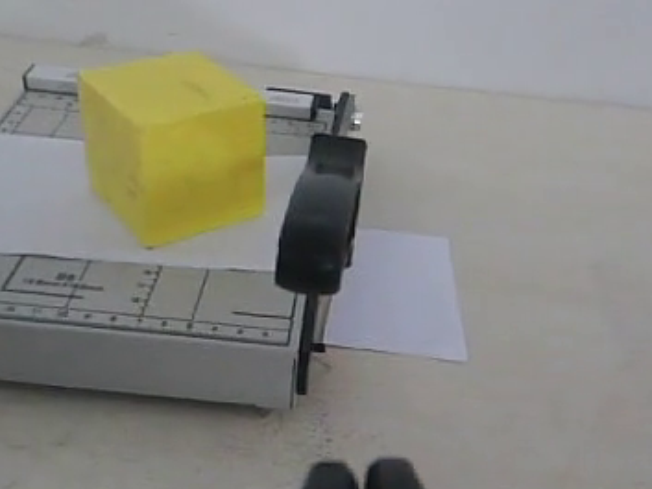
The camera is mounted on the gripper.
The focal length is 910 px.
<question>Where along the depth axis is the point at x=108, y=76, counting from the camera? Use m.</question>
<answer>0.408 m.</answer>
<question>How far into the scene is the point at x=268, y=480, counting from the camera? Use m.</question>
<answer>0.347 m.</answer>
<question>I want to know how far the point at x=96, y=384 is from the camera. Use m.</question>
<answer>0.371 m.</answer>
